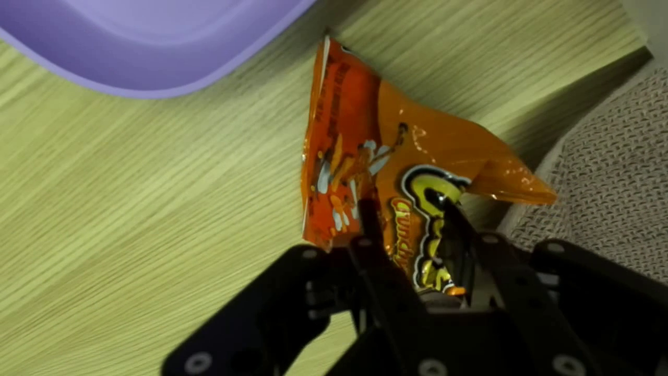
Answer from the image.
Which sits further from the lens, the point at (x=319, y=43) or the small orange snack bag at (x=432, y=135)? point at (x=319, y=43)
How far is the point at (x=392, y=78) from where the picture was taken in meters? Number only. 0.195
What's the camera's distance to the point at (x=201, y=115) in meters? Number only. 0.210
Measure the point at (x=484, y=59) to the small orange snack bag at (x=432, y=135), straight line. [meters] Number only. 0.063
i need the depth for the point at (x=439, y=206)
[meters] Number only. 0.154
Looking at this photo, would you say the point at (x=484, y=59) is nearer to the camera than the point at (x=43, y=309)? Yes
